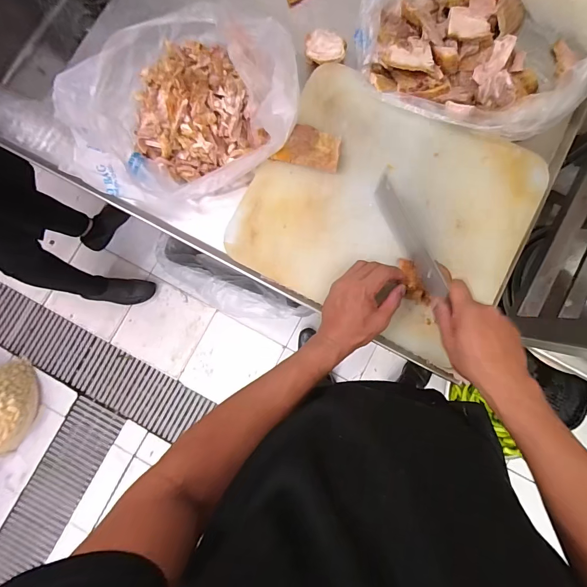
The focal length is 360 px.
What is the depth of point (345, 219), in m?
0.509
